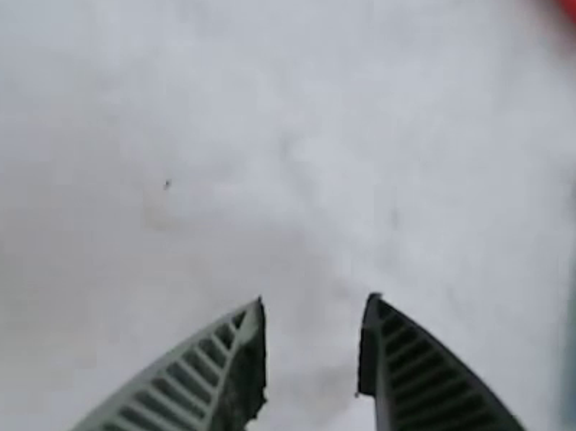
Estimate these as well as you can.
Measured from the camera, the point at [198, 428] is 4 in away.
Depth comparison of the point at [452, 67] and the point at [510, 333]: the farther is the point at [510, 333].
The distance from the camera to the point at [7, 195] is 5 in.
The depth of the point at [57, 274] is 5 in.
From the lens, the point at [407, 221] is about 5 in away.
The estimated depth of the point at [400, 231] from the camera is 5 in.
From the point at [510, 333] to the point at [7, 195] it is 4 in.
